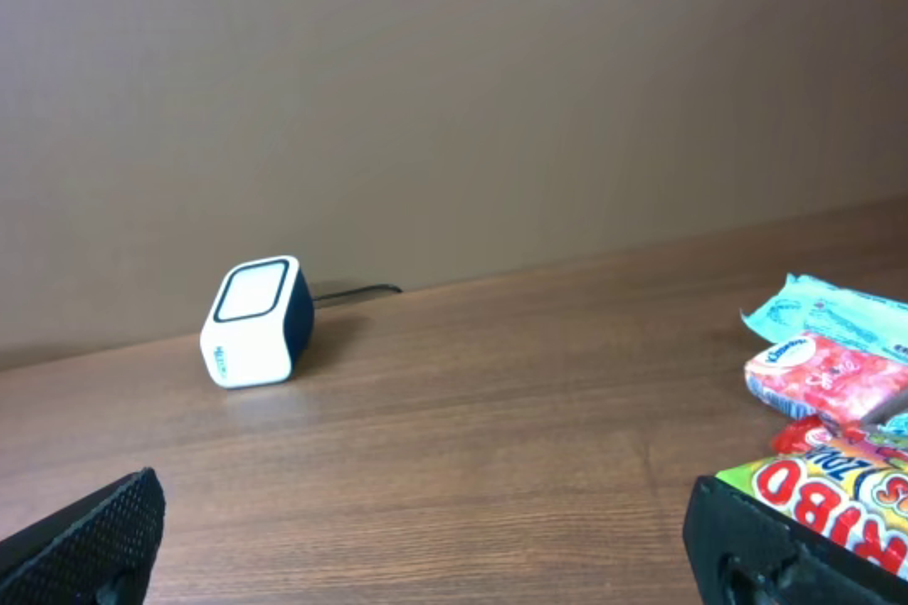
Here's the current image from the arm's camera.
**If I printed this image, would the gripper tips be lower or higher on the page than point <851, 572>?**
Higher.

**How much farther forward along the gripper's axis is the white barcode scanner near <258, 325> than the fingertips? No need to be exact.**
38 cm.

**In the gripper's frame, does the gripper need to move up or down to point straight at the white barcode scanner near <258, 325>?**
Down.

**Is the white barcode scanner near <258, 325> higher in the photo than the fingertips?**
Yes.

